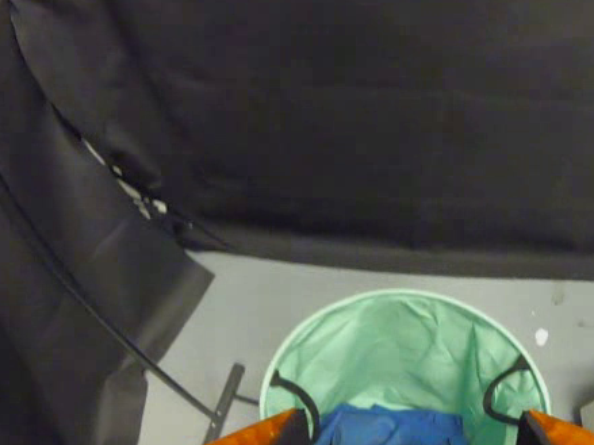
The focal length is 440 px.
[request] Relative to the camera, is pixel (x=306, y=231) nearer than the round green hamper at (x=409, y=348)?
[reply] no
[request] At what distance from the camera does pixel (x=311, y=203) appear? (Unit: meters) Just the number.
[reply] 1.029
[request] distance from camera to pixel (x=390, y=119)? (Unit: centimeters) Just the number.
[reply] 80.9
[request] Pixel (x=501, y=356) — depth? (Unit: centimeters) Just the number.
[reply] 54.3
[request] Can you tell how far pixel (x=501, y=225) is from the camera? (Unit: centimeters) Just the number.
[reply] 99.2
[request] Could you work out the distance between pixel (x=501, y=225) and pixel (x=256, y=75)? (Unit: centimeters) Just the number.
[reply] 70.9
